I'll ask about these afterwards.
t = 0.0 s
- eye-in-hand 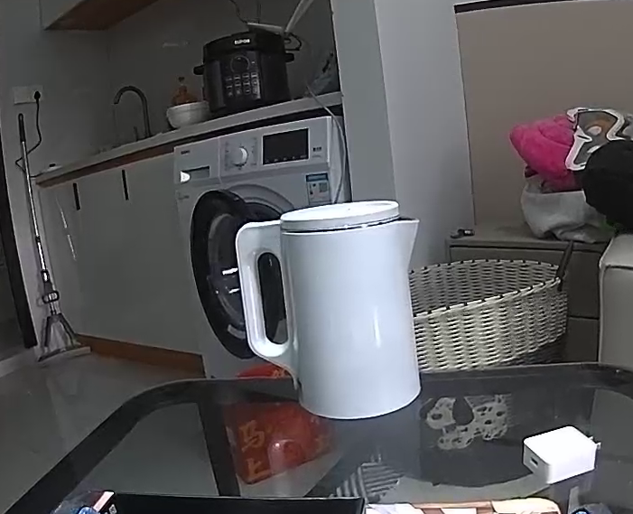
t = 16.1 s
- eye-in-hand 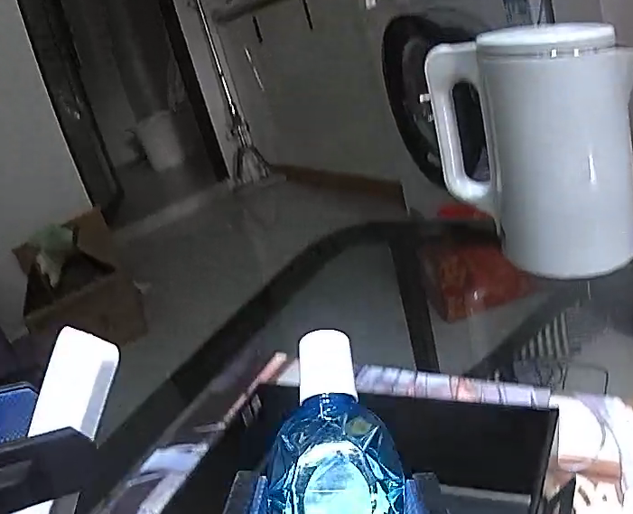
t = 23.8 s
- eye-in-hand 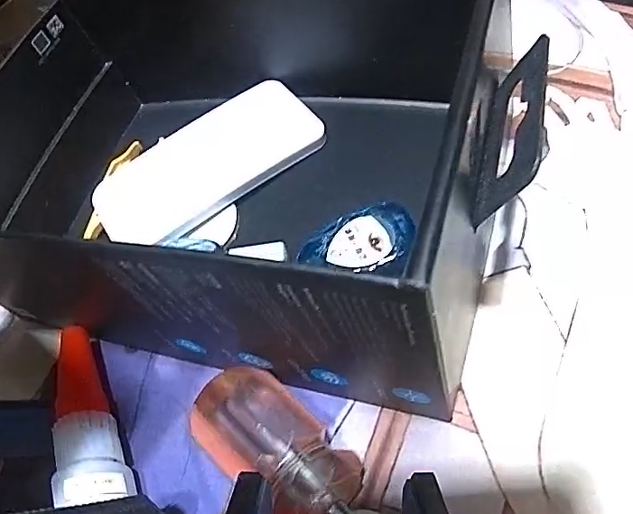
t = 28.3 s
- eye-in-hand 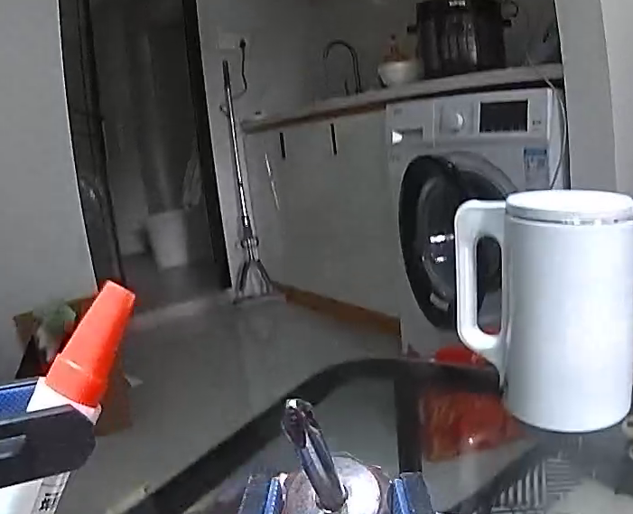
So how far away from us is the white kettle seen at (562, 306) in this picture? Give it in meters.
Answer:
0.48
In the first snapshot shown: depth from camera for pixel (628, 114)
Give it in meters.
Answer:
1.31
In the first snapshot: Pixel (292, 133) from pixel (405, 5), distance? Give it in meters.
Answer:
0.47
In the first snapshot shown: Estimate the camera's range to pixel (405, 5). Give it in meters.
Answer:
1.39
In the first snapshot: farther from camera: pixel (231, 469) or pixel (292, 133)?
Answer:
pixel (292, 133)
